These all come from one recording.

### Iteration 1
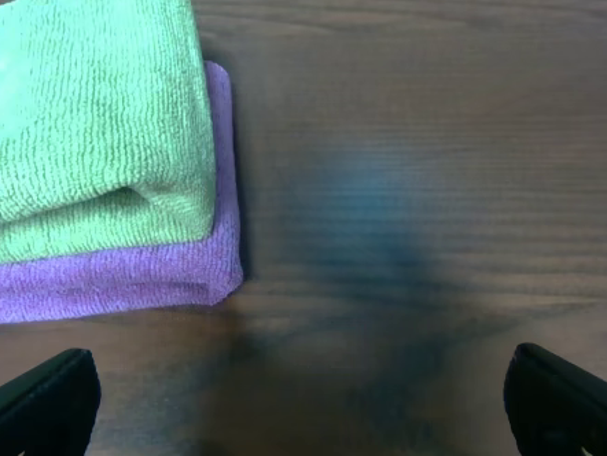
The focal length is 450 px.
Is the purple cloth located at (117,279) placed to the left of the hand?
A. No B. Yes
B
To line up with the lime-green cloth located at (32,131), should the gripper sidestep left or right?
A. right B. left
B
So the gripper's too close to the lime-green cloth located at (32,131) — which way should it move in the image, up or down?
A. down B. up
A

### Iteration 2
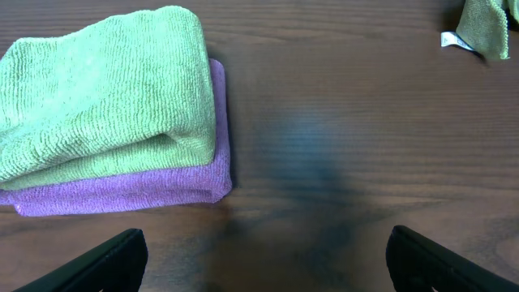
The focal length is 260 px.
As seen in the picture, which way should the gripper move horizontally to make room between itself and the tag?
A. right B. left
B
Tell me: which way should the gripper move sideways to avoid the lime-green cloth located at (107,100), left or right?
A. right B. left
A
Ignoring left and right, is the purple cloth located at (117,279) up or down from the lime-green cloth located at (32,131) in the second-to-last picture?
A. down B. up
A
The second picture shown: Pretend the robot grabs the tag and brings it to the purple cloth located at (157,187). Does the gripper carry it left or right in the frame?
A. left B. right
A
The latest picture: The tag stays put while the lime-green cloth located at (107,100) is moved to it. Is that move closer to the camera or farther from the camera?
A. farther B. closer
A
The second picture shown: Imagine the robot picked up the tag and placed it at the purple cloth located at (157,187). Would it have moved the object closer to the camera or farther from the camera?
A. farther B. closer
B
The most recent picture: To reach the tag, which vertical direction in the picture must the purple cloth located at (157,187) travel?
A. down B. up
B
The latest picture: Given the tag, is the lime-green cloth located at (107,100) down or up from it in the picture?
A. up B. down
B
